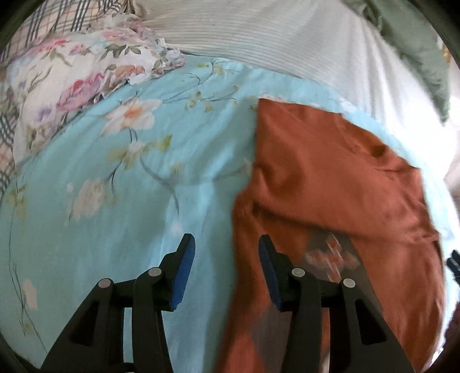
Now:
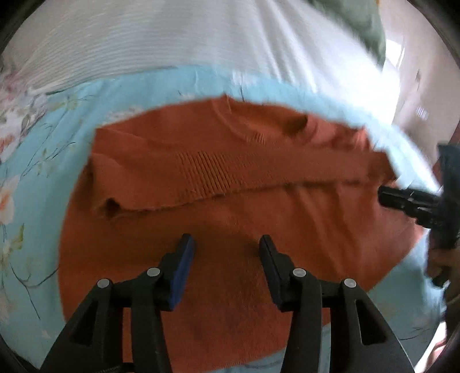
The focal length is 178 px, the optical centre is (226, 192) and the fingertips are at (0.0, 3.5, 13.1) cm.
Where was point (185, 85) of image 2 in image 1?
[312, 95]
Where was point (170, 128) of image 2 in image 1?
[311, 122]
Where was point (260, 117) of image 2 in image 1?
[362, 138]
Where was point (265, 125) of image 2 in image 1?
[364, 145]
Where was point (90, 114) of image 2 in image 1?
[242, 85]
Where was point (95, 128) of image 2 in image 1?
[253, 97]
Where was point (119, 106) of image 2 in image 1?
[269, 90]
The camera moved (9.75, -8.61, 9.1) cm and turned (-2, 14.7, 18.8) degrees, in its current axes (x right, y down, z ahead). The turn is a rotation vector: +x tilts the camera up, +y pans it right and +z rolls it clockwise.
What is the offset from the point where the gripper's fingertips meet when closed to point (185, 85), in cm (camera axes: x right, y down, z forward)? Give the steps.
In image 1: (312, 95)
Lens distortion: too large to triangulate
Depth ≈ 25.8 cm
Right of the camera ≈ -7.0 cm
Down from the camera ≈ -18.3 cm
Offset = (right, down, depth) - fingertips = (-7.0, -18.3, 25.8) - (0.0, 3.5, 13.1) = (-7.0, -21.8, 12.7) cm
If I closed now, would that point be between the fingertips? no
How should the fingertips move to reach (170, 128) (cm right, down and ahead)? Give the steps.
In image 1: (311, 122)
Lens distortion: too large to triangulate
Depth ≈ 18.4 cm
Right of the camera ≈ -6.3 cm
Down from the camera ≈ -7.2 cm
Offset = (right, down, depth) - fingertips = (-6.3, -7.2, 18.4) - (0.0, 3.5, 13.1) = (-6.3, -10.7, 5.3) cm
If I closed now, would that point be between the fingertips? no
